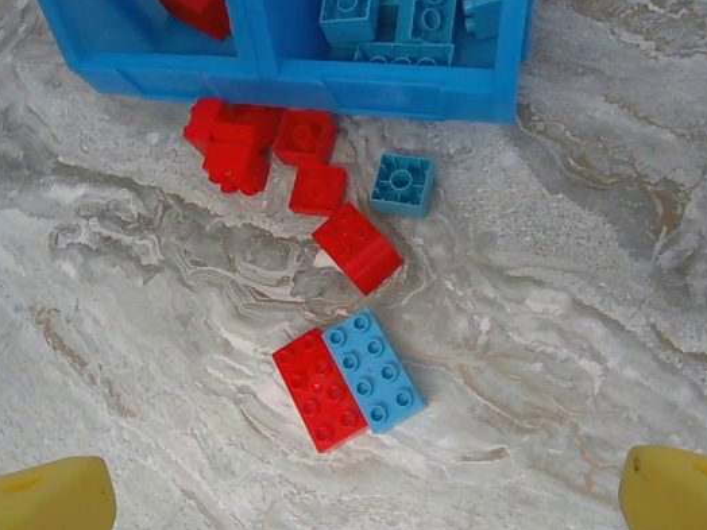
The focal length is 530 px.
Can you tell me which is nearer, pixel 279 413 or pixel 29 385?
pixel 279 413

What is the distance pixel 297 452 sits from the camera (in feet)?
1.00

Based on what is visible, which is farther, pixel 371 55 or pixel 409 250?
pixel 371 55

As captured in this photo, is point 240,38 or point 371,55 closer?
point 240,38

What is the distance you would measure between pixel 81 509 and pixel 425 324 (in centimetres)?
24.1

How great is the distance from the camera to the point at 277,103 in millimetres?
346

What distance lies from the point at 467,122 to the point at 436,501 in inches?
9.07

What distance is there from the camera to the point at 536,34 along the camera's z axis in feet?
1.14

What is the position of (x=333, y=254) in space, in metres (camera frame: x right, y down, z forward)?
(-0.012, -0.006, 0.315)

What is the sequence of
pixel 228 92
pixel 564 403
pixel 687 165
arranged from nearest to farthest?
pixel 564 403
pixel 687 165
pixel 228 92

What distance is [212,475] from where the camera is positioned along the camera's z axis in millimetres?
315

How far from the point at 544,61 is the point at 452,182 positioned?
0.334 feet

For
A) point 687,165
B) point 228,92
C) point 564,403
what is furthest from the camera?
point 228,92

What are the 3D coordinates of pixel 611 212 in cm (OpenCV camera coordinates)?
(14.9, -3.0, 30.1)

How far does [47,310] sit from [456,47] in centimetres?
34.3

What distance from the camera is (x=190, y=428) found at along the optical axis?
32.7 cm

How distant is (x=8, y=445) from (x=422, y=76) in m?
0.36

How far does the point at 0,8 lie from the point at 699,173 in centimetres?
59.7

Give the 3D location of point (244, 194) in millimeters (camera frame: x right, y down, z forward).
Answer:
(-75, -49, 368)

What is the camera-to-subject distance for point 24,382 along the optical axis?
14.51 inches

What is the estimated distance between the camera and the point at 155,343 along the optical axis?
35.1 cm

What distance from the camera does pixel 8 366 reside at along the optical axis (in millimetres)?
376

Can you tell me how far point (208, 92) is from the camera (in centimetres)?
35.6
